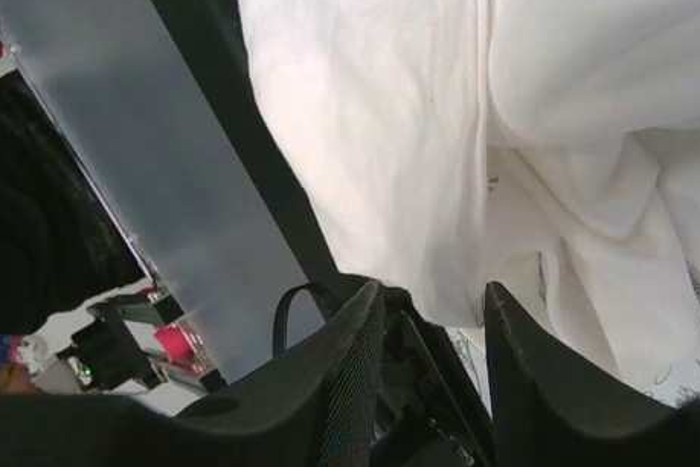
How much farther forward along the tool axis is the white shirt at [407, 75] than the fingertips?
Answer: 0.063 m
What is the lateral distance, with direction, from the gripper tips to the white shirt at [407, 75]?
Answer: 0.008 m to the left
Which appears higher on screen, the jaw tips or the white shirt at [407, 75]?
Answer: the white shirt at [407, 75]
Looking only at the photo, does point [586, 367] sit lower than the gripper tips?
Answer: yes
